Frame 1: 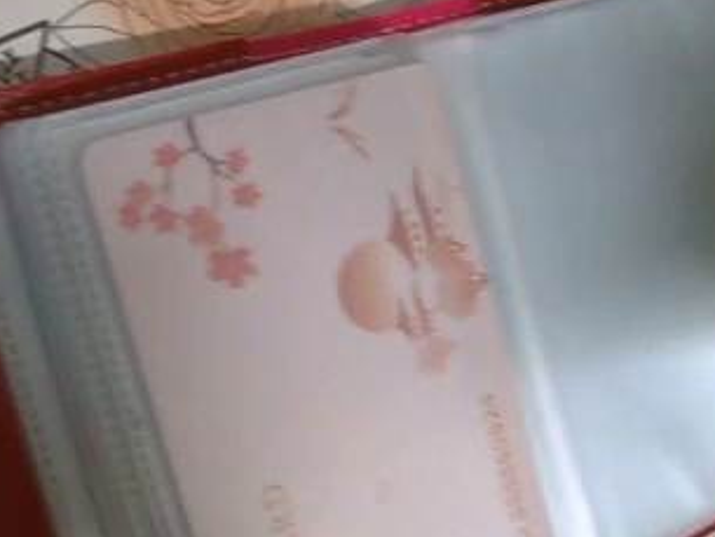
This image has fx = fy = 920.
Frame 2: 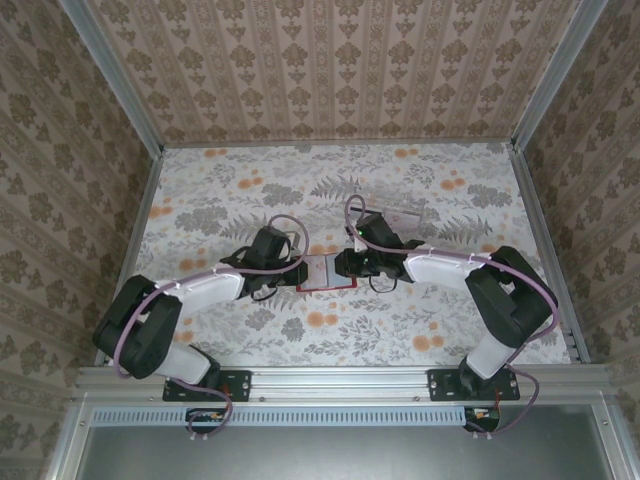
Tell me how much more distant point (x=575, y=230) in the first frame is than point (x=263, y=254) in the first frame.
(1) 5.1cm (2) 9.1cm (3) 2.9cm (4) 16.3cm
(3) 2.9cm
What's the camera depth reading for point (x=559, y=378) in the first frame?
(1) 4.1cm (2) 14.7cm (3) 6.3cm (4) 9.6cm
(2) 14.7cm
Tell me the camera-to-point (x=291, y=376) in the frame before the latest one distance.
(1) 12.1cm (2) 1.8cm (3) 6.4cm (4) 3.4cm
(1) 12.1cm
